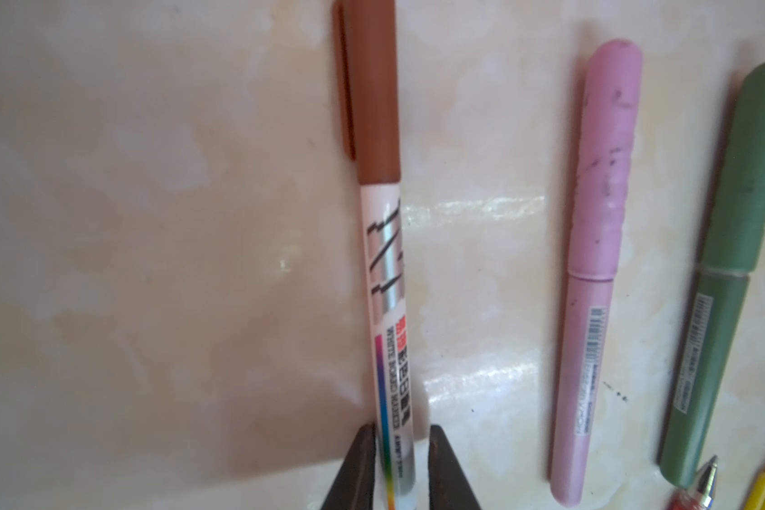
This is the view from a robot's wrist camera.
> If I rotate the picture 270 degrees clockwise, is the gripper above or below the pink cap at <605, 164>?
below
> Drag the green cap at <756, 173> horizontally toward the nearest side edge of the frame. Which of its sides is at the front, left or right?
right
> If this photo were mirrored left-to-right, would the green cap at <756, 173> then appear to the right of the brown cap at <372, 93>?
no
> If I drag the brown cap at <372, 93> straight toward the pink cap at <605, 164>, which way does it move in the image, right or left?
right
